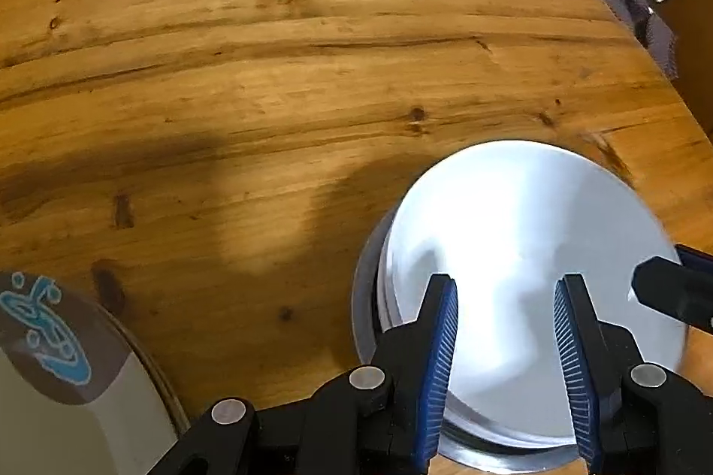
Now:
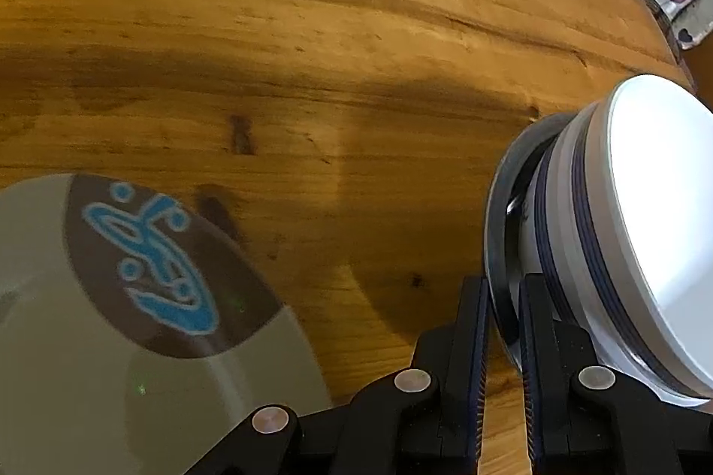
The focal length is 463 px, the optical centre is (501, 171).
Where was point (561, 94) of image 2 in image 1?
[454, 86]
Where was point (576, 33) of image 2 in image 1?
[478, 18]
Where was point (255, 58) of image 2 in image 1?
[132, 139]
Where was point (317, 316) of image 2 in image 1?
[197, 360]
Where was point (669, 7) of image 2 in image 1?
out of view
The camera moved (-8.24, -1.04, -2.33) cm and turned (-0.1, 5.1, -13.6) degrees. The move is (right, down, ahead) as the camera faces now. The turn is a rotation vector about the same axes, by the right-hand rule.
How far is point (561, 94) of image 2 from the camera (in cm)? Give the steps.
Match in image 1: (454, 86)
Lens distortion: small
With the camera's turn undone = (454, 86) rotated by (0.1, -5.1, 13.6) degrees = (434, 71)
Disparity in x = 434 − 561 = -127 px
Pixels from centre = 434 − 501 = -67 px
Depth = (focal length × move right − pixels from centre × move ahead) / disparity = (463 × (-8.24) − (-67) × (-2.33)) / (-127) = (-3815.12 − 156.11) / (-127) = -3971.23 / (-127) = 31.3 cm
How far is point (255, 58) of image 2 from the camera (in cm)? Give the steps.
Match in image 1: (132, 139)
Lens distortion: too large to triangulate
Estimated depth ≈ 18.7 cm
